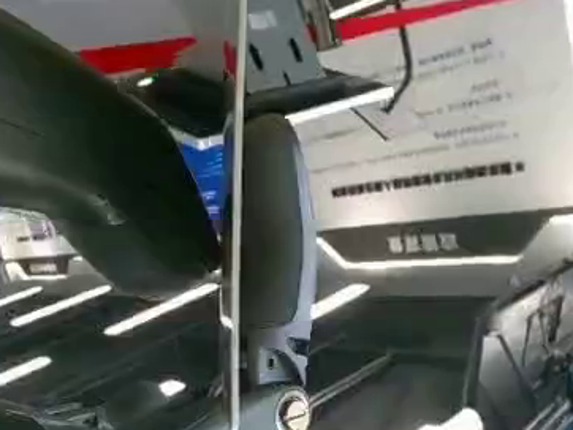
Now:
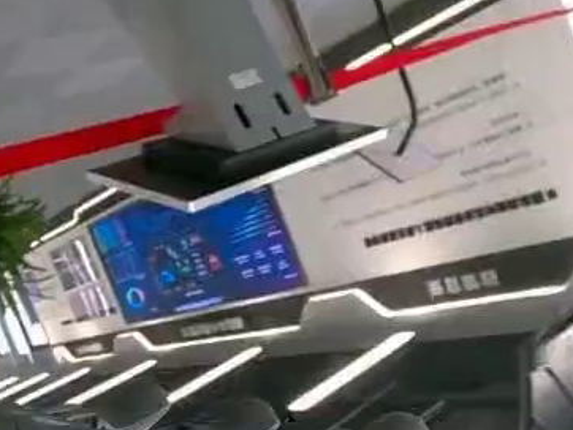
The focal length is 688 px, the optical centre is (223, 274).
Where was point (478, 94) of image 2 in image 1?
[463, 57]
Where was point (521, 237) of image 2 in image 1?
[485, 205]
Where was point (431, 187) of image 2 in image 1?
[403, 145]
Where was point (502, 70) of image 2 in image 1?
[490, 36]
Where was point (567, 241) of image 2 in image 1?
[527, 213]
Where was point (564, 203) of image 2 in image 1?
[530, 176]
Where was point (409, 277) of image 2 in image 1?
[370, 231]
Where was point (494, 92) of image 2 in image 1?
[478, 58]
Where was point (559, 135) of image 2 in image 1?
[536, 108]
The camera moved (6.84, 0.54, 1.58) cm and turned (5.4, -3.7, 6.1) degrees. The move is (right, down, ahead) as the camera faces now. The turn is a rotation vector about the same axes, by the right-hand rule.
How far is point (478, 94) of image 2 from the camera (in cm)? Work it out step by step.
In image 1: (463, 57)
Lens distortion: small
Corrected for the turn = (463, 57) rotated by (-5.4, 3.7, -6.1) degrees = (486, 96)
Shift in x = 486 − 478 = 8 px, too small to triangulate
Depth ≈ 544.8 cm
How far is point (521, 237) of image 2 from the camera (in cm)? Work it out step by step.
In image 1: (485, 205)
Lens distortion: small
Corrected for the turn = (485, 205) rotated by (-5.4, 3.7, -6.1) degrees = (529, 239)
Shift in x = 529 − 521 = 8 px, too small to triangulate
Depth ≈ 557.1 cm
